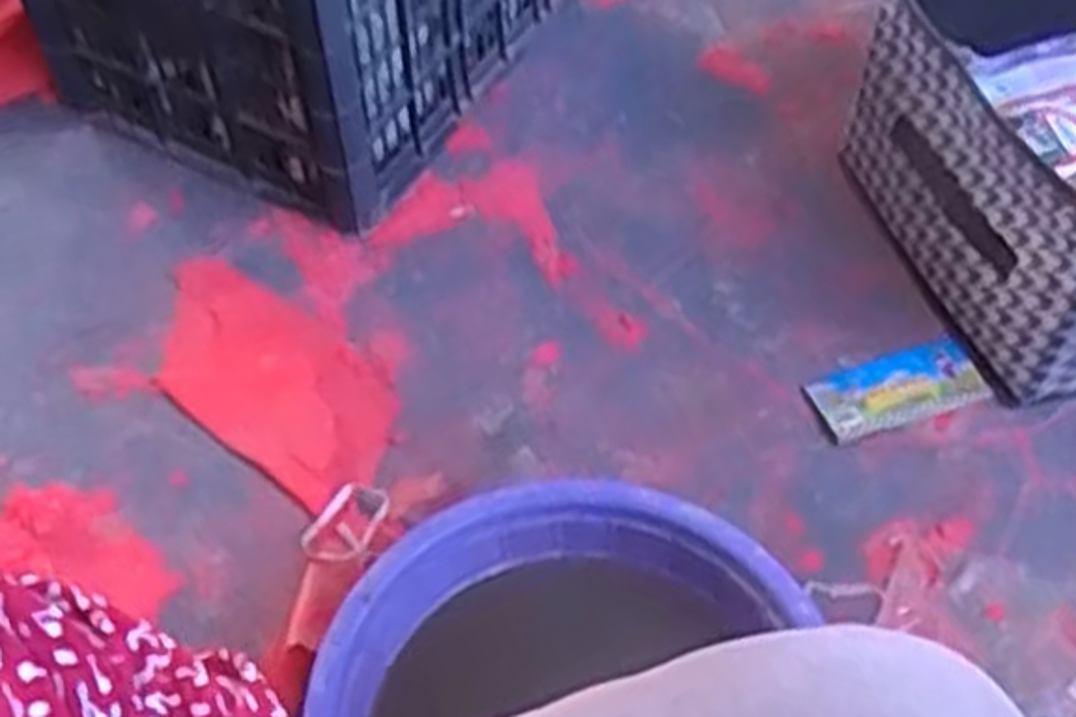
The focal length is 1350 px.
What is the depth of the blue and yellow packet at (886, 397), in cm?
97.9
